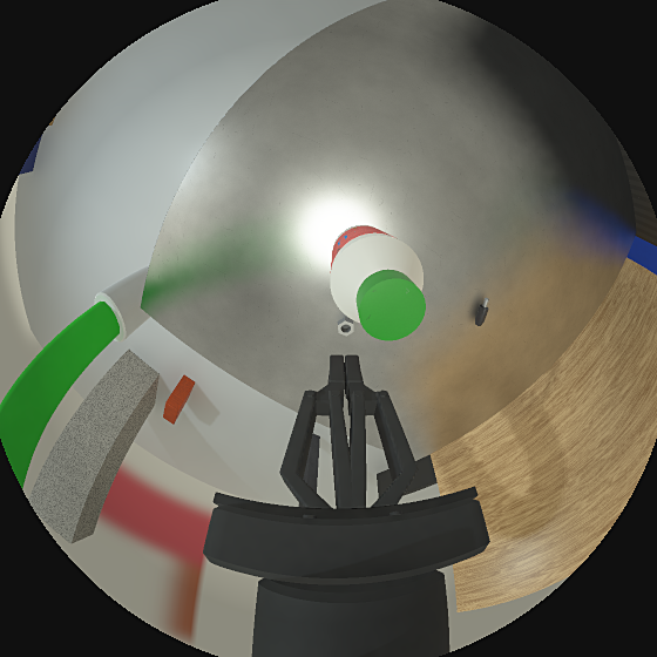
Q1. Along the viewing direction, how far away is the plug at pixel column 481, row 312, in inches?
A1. 8

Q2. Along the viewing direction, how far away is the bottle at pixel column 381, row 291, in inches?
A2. 3

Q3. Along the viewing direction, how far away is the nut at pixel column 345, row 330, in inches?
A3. 9

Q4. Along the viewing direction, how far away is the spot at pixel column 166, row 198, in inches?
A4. 26

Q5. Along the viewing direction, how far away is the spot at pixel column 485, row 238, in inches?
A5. 7

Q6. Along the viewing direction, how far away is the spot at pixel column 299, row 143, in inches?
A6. 5

